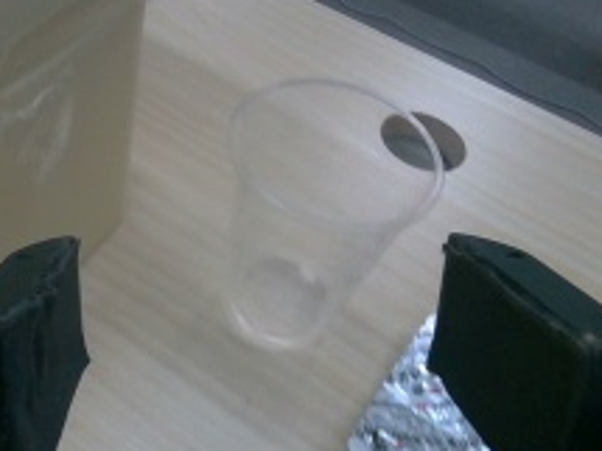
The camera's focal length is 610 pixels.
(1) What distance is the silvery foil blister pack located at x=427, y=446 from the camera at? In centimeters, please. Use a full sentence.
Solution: Relative to the camera, the silvery foil blister pack located at x=427, y=446 sits at a depth of 22.9 cm.
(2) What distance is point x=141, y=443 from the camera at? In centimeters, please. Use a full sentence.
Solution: Relative to the camera, point x=141, y=443 sits at a depth of 21.8 cm.
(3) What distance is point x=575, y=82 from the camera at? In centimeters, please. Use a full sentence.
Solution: Relative to the camera, point x=575, y=82 sits at a depth of 161.5 cm.
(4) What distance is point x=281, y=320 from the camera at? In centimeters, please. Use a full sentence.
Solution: Relative to the camera, point x=281, y=320 sits at a depth of 24.3 cm.
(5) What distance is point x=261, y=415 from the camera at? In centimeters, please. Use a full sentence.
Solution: Relative to the camera, point x=261, y=415 sits at a depth of 23.6 cm.
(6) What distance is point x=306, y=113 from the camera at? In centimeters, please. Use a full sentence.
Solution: Relative to the camera, point x=306, y=113 sits at a depth of 22.7 cm.
